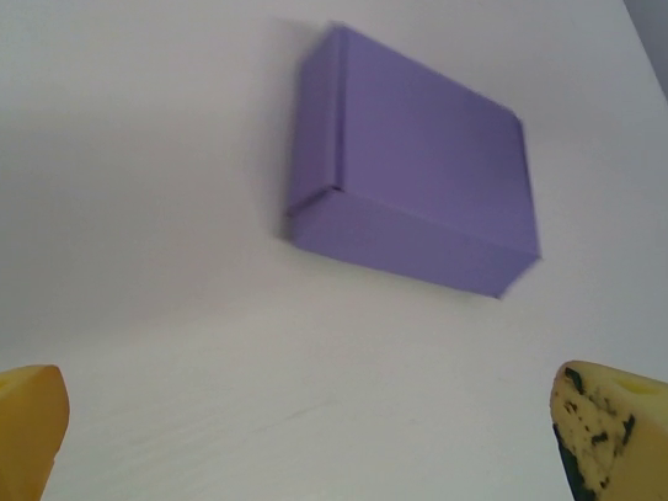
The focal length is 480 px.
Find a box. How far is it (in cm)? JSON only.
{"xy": [411, 181], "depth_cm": 24.4}
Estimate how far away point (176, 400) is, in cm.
19.8
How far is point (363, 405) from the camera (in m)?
0.240
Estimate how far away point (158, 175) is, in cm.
22.3
